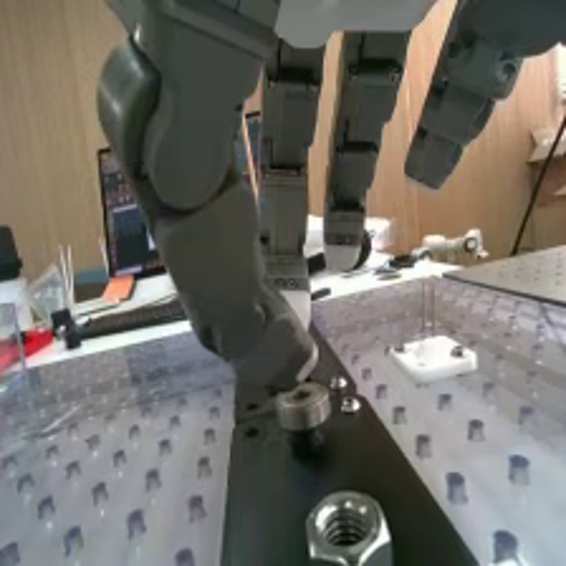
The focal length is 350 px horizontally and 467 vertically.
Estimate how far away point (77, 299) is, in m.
2.196
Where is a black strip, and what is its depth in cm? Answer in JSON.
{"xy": [284, 486], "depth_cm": 12.8}
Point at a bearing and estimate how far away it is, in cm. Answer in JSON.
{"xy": [301, 405], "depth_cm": 14.4}
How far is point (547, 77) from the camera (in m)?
2.781
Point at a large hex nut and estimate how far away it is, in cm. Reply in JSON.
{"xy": [347, 529], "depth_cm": 8.6}
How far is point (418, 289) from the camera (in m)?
0.396
